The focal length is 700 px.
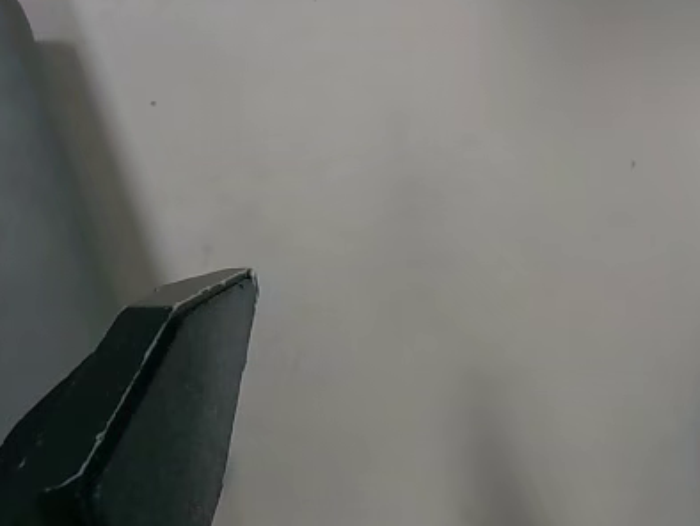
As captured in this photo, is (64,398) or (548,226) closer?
(64,398)

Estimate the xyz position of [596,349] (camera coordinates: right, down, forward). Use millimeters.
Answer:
(68, 24, 190)

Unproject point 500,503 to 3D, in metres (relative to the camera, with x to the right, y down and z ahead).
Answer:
(0.037, 0.059, 0.173)

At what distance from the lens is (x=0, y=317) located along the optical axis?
0.160m

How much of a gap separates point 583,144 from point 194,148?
0.398 feet

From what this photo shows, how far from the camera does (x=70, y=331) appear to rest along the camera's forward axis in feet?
0.535

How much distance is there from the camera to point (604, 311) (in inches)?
7.65

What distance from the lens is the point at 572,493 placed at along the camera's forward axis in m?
0.175

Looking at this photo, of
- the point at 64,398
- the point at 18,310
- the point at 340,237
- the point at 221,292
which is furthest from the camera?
the point at 340,237

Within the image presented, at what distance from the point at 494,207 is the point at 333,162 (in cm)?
5.0

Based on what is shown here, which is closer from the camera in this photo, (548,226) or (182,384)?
(182,384)

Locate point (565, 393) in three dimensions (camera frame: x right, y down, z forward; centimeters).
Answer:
(5.8, 3.5, 18.5)

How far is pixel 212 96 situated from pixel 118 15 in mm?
46

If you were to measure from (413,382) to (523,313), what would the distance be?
0.123 feet

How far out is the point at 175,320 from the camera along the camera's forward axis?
3.11 inches

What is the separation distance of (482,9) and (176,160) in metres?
0.118

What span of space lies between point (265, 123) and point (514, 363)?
102 mm

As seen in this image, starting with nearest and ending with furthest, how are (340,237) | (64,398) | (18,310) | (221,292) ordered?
(64,398) < (221,292) < (18,310) < (340,237)

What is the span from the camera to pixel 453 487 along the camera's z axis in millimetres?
173

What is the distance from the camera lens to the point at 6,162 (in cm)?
17.7

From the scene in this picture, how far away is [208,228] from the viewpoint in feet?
0.646

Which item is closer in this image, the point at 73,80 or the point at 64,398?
the point at 64,398

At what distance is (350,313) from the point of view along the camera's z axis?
0.189 m
